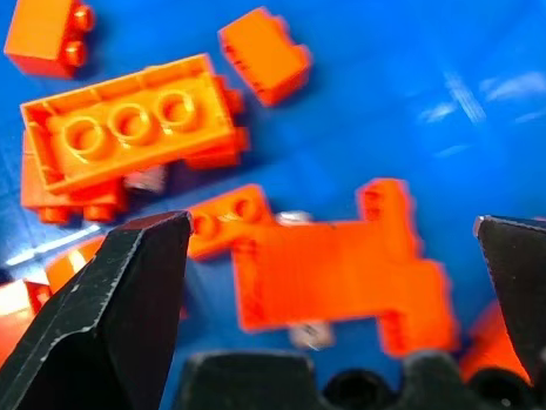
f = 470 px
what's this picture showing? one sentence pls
Several orange toy building bricks are scattered on a shiny blue surface, with dark gripper parts at the bottom and sides of the frame.
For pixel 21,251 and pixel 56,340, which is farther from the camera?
pixel 21,251
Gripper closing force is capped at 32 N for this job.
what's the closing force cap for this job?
The closing force cap is 32 N.
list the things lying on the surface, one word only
Bricks
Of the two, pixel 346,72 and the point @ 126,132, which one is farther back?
pixel 346,72
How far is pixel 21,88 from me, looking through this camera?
about 176 mm
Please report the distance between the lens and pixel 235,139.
about 154 mm
